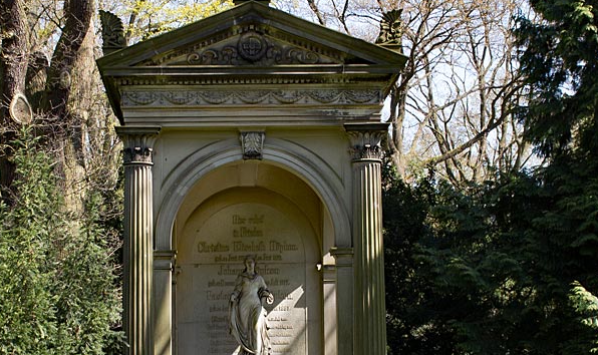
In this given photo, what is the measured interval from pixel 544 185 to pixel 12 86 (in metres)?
8.68

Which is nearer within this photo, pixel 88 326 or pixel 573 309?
pixel 88 326

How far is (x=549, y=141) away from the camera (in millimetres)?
16957

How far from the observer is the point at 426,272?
53.8ft

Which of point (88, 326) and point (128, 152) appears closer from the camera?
point (88, 326)

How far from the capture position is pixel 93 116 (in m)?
19.2

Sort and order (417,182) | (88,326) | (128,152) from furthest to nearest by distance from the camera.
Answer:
(417,182) → (128,152) → (88,326)

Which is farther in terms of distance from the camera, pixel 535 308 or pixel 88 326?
pixel 535 308

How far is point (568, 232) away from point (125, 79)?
741 centimetres

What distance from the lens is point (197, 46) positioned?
12.4 metres

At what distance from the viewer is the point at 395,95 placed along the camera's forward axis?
72.4 feet

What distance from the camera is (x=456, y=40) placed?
77.8 ft

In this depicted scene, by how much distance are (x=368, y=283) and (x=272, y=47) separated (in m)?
3.21

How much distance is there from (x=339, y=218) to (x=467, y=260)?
418cm

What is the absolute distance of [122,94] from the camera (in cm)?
1221

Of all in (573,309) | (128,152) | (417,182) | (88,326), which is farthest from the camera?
(417,182)

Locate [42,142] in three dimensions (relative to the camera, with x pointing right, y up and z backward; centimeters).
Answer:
(-346, 47, -1313)

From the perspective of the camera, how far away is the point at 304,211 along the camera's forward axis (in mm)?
14174

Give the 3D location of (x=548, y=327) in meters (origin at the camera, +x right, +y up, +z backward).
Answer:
(3.85, -2.32, -15.22)

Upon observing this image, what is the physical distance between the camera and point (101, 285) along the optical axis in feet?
25.1

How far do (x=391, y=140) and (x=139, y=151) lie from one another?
11140 millimetres

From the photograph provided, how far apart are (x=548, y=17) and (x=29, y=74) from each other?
8.56 meters

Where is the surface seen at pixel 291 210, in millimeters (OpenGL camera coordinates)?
(-112, -476, -14229)
